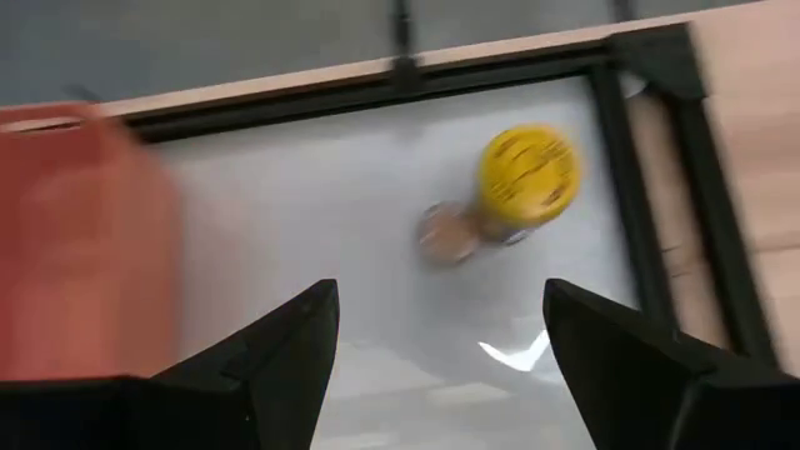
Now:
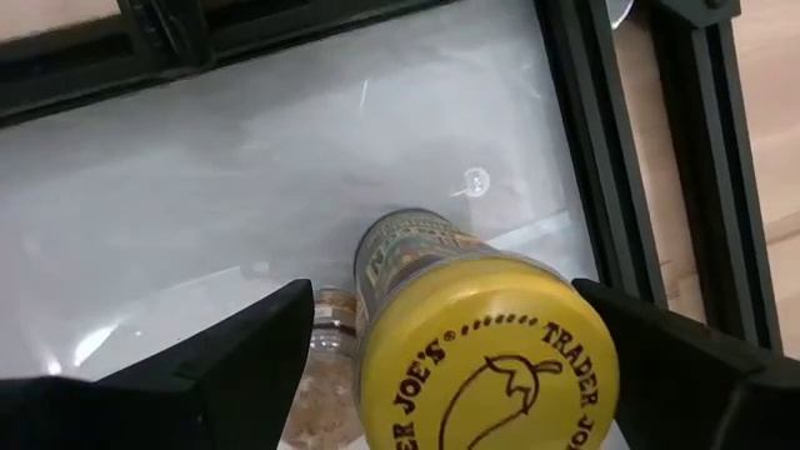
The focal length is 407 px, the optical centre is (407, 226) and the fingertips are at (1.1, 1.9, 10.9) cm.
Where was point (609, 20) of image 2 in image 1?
[622, 93]
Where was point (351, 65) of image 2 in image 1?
[489, 105]
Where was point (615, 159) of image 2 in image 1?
[636, 175]
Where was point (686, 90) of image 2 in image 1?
[686, 139]
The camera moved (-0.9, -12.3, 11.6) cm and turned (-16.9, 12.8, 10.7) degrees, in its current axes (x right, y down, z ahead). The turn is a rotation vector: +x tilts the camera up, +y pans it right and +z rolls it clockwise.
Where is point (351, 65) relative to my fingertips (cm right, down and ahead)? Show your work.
Same point in image 1: (489, 105)
Lens distortion: small
With the camera's turn undone = (489, 105) rotated by (16.9, -12.8, -10.7) degrees = (363, -46)
Parallax in y = -46 - 65 = -111 px
Pixels from centre = -46 - 226 = -272 px
Depth = (focal length * move down - pixels from centre * move ahead) / parallax = (407 * (-12.3) - (-272) * 11.6) / (-111) = (-5006.1 - (-3155.2)) / (-111) = -1850.9 / (-111) = 16.7 cm
Right of the camera = (x - centre x) * depth / focal length = (351 - 407) * 16.7 / 407 = -2.3 cm
Down from the camera = (y - centre y) * depth / focal length = (65 - 226) * 16.7 / 407 = -6.6 cm
From the fingertips = (right, down, depth) - fingertips = (-2.3, -6.6, 16.7) - (1.1, 1.9, 10.9) = (-3.4, -8.5, 5.8) cm
Between the fingers? no
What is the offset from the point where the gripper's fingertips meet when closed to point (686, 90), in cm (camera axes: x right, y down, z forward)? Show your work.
Same point in image 1: (686, 139)
Lens distortion: small
With the camera's turn undone = (686, 139) rotated by (16.9, -12.8, -10.7) degrees = (562, -24)
Parallax in x = 562 - 686 = -124 px
Pixels from centre = 562 - 407 = 155 px
Depth = (focal length * move right - pixels from centre * move ahead) / parallax = (407 * (-0.9) - 155 * 11.6) / (-124) = (-366.3 - 1798) / (-124) = -2164.3 / (-124) = 17.5 cm
Right of the camera ≈ 12.2 cm
Down from the camera ≈ -5.9 cm
From the fingertips = (right, down, depth) - fingertips = (12.2, -5.9, 17.5) - (1.1, 1.9, 10.9) = (11.1, -7.8, 6.6) cm
Between the fingers? no
